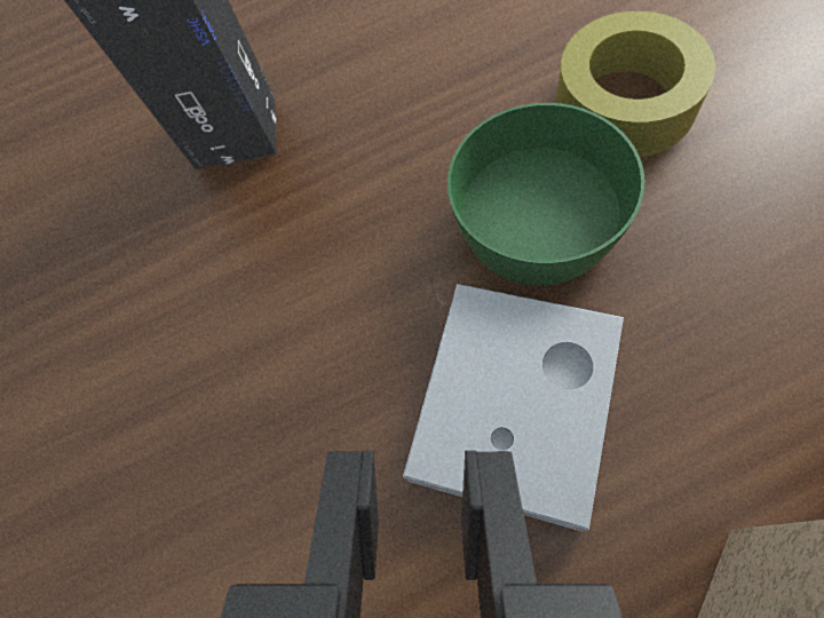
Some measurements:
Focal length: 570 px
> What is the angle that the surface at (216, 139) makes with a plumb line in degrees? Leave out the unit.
0
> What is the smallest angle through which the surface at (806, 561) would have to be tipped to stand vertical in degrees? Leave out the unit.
0
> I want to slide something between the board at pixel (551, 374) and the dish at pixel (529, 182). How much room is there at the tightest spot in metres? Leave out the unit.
0.007
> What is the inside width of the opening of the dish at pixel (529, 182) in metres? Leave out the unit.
0.058
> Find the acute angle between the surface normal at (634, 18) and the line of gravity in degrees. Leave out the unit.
0
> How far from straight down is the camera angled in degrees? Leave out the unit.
24
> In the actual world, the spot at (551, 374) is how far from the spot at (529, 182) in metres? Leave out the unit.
0.071
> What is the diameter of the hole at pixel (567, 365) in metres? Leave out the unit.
0.015
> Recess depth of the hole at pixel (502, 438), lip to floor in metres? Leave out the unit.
0.003
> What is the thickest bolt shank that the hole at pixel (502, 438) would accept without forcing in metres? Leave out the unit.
0.007
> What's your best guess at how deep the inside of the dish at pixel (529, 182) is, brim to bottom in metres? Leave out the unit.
0.018
